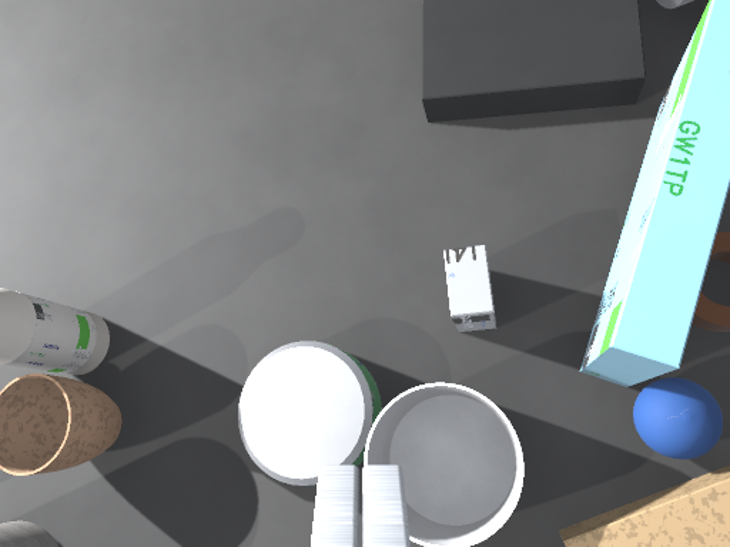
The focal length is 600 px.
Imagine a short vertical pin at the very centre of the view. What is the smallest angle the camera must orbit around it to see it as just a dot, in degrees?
Approximately 20°
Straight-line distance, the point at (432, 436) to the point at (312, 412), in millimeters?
Approximately 75 mm
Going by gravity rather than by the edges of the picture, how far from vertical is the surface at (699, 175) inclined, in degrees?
Approximately 90°
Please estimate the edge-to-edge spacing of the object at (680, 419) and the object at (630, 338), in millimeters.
Approximately 5 mm
